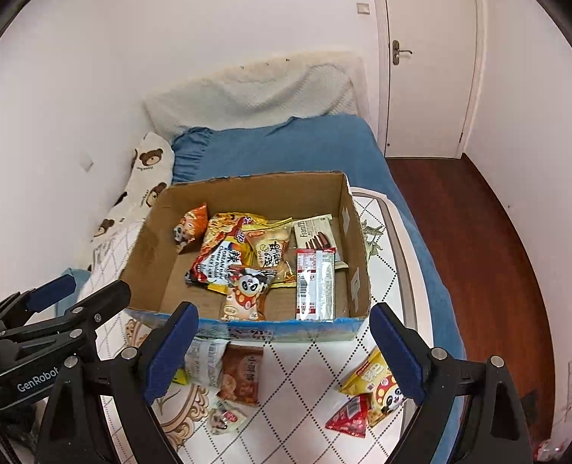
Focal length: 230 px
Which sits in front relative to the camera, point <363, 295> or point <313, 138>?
point <363, 295>

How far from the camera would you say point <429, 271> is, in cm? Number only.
33.3

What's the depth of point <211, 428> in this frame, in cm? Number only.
23.9

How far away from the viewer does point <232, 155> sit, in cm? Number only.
126.2

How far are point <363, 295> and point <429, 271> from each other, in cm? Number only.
17.4

